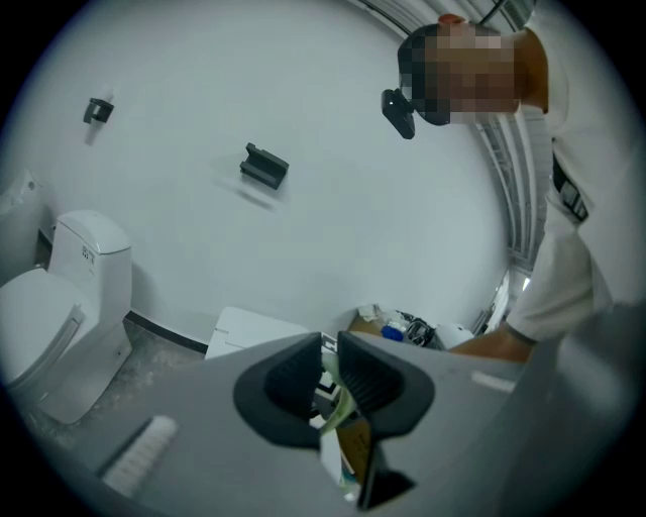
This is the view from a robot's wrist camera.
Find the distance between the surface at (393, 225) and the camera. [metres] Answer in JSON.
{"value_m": 0.798}
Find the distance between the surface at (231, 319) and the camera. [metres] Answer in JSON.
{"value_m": 0.517}
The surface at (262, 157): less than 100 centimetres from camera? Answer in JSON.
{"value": true}
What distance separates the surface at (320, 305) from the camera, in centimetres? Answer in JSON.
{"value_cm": 83.1}
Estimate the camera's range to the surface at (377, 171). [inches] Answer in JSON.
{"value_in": 26.8}
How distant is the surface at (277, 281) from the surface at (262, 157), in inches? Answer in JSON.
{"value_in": 21.3}
